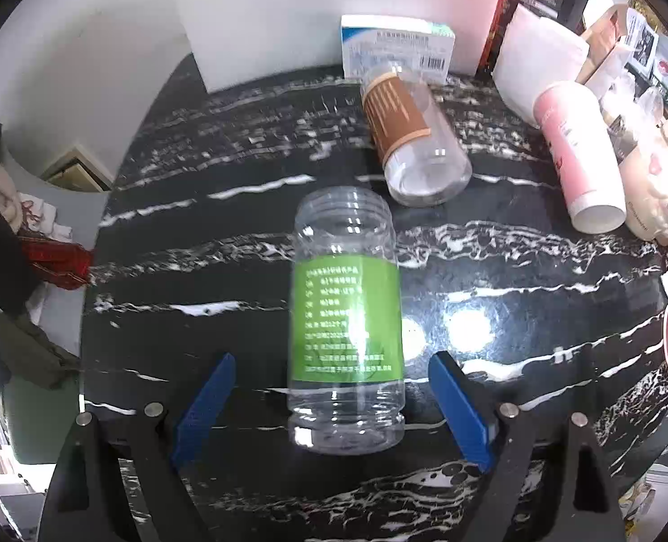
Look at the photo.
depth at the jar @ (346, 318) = 0.119 m
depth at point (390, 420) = 0.111 m
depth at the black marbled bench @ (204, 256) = 0.201 m
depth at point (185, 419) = 0.067 m
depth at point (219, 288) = 0.191 m
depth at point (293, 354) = 0.125 m
